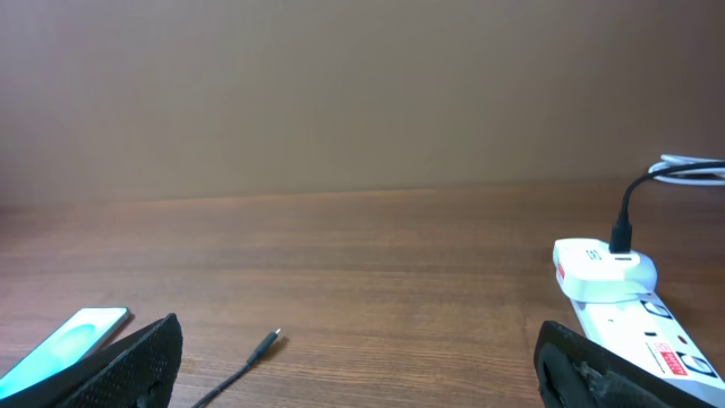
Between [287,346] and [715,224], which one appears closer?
[287,346]

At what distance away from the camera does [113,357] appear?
70 millimetres

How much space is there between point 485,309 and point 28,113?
2.863ft

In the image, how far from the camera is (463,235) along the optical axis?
18.70 inches

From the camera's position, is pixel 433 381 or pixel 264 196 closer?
pixel 433 381

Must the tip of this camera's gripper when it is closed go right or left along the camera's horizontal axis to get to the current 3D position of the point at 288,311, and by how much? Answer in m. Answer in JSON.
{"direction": "left", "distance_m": 0.074}

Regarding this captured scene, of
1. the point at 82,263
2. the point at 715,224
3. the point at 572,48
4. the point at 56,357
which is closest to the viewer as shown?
the point at 56,357

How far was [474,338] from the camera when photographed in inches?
12.63

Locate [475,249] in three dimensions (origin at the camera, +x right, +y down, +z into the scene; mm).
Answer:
(140, 57, 443)

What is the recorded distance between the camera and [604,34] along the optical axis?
48.5 cm

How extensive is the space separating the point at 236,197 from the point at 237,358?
40.6 centimetres

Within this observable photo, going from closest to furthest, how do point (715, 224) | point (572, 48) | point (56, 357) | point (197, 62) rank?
point (56, 357) < point (715, 224) < point (572, 48) < point (197, 62)

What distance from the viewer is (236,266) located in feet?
1.560

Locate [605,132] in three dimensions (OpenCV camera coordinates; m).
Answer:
(0.362, -0.104, 0.535)

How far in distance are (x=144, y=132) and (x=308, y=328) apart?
1.739ft

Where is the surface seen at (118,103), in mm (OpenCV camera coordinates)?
(-433, -178, 655)

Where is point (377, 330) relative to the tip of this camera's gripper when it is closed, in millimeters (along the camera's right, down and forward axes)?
(18, 84, 248)

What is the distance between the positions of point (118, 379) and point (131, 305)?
1.403 ft

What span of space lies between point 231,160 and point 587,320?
58.2 centimetres

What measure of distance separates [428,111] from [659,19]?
0.310m

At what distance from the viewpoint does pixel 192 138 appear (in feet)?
2.168

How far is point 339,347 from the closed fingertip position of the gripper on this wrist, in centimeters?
25.5

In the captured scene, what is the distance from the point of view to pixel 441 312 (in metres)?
0.355

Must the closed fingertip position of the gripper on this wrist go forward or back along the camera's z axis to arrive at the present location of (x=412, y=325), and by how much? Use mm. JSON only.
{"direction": "forward", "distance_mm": 249}

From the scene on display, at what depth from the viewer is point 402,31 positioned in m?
0.525

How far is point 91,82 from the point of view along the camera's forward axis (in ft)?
2.114
